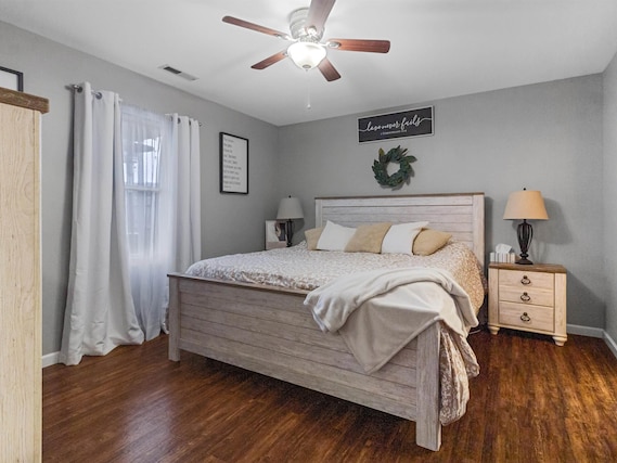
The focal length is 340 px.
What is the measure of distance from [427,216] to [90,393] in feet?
10.8

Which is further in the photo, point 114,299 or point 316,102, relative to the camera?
point 316,102

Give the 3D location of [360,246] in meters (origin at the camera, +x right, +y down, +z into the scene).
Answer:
(0.53, 0.15, 3.40)

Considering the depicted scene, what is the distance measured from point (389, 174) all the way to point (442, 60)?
1.46 m

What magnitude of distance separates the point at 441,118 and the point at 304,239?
2.32 meters

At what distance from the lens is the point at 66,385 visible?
7.60 feet

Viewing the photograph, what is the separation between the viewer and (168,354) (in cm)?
282

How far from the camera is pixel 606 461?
1485 mm

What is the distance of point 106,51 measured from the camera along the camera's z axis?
2.77 metres

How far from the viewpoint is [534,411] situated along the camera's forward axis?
6.19ft

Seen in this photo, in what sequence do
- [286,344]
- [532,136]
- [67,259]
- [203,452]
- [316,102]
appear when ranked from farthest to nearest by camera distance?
[316,102] > [532,136] > [67,259] > [286,344] > [203,452]

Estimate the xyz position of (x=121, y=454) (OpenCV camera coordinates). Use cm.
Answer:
(-87, 105, 164)

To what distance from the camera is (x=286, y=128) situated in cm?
490

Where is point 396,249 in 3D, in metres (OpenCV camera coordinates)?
(0.84, 0.18, 3.23)

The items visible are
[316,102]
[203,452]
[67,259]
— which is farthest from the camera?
[316,102]

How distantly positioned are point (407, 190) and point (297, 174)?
62.7 inches

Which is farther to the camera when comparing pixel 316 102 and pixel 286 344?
pixel 316 102

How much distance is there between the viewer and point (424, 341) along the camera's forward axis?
161 centimetres

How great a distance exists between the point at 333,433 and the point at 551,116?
11.1 feet

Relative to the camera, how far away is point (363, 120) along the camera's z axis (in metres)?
4.23

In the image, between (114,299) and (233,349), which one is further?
(114,299)

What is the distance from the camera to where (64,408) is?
6.69ft

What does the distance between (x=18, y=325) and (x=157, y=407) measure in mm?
1507
